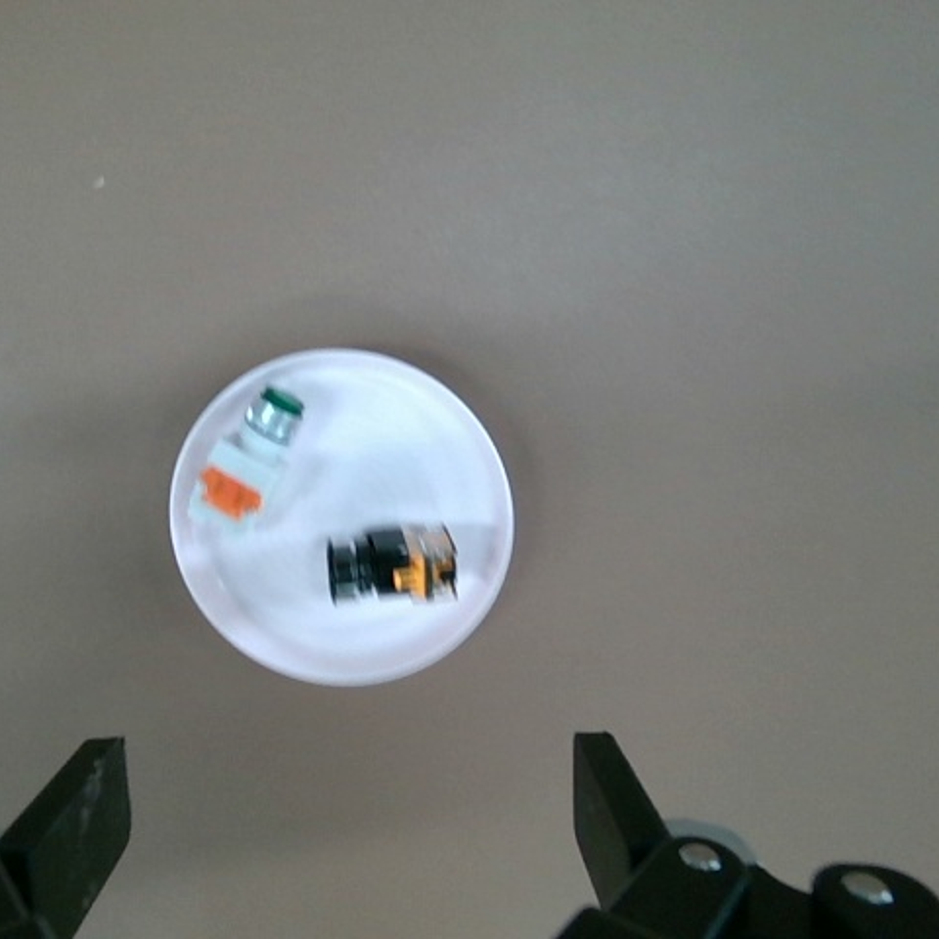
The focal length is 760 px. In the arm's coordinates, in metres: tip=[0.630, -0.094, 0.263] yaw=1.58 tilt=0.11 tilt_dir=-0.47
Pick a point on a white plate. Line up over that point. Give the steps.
White plate: at (388, 450)
Where the gripper would land: (397, 483)
Gap right in the image ≈ -0.005 m
Gap up in the image ≈ 0.018 m
Image right, in the arm's axes = (cos(yaw), sin(yaw)) = (cos(1.58), sin(1.58)) = (-0.009, 1.000)
Image up, in the arm's axes = (-sin(yaw), cos(yaw)) = (-1.000, -0.009)
Move = gap right × image right + gap up × image up = -0.005 × (-0.009, 1.000) + 0.018 × (-1.000, -0.009) = (-0.018, -0.005) m
Target = tip + move = (0.630, -0.094) + (-0.018, -0.005) = (0.612, -0.099) m
Distance to move = √((-0.018)² + (-0.005)²) = 0.019 m
Lined up before moving (within 0.02 m)? 0.019 < 0.02, so yes
